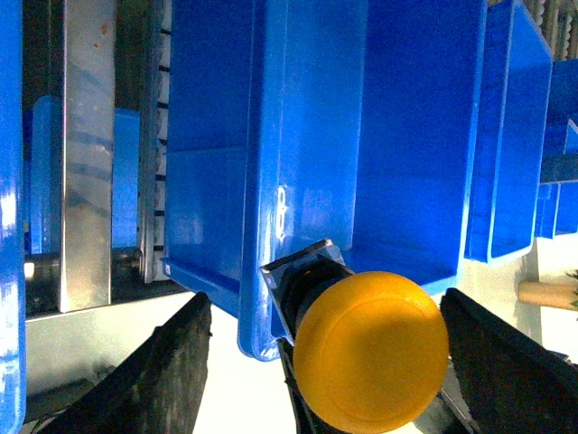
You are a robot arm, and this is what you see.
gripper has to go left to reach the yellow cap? No.
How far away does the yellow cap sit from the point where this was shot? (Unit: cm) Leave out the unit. 8.4
